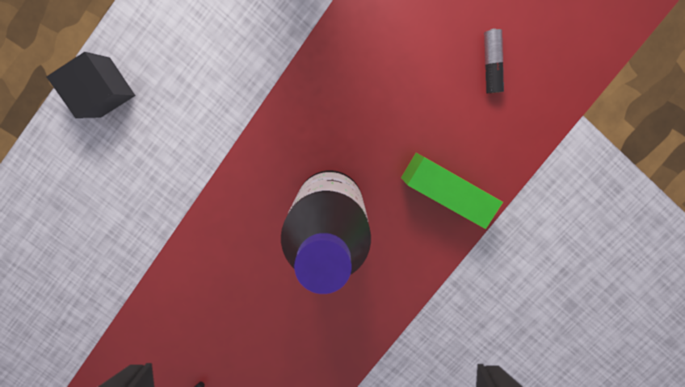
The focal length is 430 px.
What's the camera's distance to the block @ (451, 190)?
13.5 inches
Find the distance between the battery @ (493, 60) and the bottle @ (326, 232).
8.5 inches
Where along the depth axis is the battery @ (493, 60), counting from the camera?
13.7 inches
